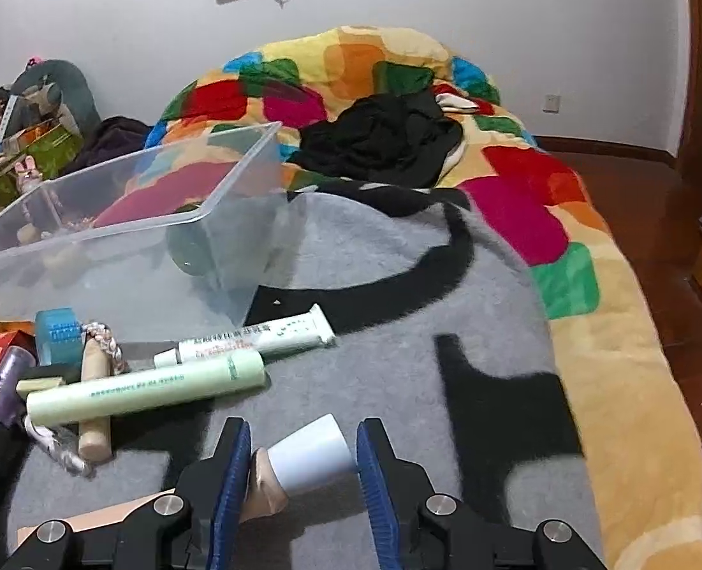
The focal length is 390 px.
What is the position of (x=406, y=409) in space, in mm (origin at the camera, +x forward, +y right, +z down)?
(151, 23, 49)

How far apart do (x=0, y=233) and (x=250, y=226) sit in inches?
9.75

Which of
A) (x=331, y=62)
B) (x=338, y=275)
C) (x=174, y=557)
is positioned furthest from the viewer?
(x=331, y=62)

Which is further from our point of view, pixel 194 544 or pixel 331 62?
pixel 331 62

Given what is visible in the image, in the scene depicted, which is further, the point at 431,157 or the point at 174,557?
the point at 431,157

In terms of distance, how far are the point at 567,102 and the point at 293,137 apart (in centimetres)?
161.4

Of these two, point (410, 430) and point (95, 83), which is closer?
point (410, 430)

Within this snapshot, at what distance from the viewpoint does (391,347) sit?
17.9 cm

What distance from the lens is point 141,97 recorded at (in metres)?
1.542

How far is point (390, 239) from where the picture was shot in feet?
0.806

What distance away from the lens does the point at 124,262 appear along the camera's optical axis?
161mm

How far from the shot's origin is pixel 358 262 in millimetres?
238

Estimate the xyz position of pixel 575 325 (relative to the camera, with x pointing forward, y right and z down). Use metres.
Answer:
(0.367, 0.238, 0.035)

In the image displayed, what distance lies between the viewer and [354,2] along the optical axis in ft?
4.439

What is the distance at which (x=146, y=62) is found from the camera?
4.694 feet

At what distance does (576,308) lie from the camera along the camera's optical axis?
0.377 m

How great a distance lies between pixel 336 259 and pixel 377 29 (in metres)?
0.824

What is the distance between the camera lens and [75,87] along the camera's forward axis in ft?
4.440

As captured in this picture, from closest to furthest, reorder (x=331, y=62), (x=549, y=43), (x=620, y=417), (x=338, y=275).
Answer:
(x=338, y=275) < (x=620, y=417) < (x=331, y=62) < (x=549, y=43)

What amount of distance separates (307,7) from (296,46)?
824 mm

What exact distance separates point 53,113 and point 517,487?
2100mm

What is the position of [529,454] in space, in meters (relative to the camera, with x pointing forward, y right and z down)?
(0.128, 0.070, 0.061)

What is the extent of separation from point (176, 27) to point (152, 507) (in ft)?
6.214
